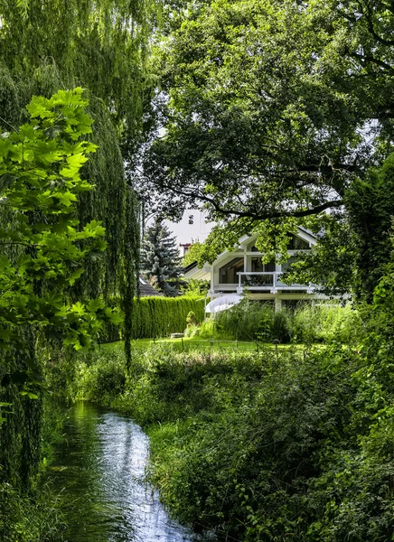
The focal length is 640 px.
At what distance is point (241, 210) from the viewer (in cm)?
1628

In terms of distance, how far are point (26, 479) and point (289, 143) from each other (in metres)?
9.41

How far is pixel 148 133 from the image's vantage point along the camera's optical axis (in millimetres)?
14602

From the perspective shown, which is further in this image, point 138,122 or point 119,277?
point 138,122

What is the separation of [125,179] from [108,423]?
5430mm

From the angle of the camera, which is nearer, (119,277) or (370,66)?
(119,277)

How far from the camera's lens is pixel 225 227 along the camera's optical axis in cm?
1756

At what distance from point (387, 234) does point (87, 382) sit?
8.37 metres

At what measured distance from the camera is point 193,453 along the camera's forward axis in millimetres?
7840

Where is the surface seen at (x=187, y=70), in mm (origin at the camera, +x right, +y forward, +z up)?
(-222, 14914, 4706)

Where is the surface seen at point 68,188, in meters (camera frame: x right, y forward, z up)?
(-0.53, 2.63, 0.34)

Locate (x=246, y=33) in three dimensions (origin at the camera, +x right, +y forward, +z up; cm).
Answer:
(108, 1398, 520)

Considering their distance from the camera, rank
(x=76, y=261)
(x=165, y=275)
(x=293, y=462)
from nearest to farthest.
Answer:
(x=76, y=261), (x=293, y=462), (x=165, y=275)

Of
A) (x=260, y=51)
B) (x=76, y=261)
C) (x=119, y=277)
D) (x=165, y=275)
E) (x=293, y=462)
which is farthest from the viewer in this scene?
(x=165, y=275)

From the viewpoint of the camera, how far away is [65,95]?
2.54 m

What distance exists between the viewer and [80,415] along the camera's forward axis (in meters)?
13.2

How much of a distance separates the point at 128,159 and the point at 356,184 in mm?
5755

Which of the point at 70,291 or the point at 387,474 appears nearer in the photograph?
the point at 387,474

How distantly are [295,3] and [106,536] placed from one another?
40.1 feet

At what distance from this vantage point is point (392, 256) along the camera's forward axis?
25.1ft

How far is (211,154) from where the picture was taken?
1275cm

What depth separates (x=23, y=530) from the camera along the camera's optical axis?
5.27 meters

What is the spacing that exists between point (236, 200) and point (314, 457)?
34.1 ft
